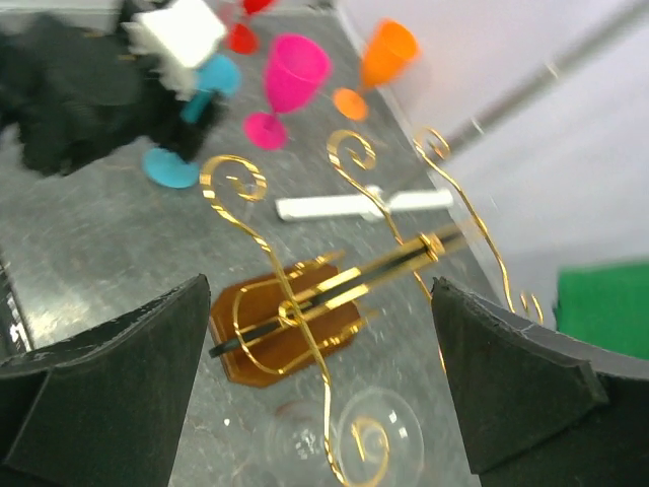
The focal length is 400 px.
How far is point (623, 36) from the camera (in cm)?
50.9
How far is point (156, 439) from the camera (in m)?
0.10
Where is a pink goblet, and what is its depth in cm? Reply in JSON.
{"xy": [296, 90], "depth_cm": 53.9}
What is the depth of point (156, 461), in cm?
10.2
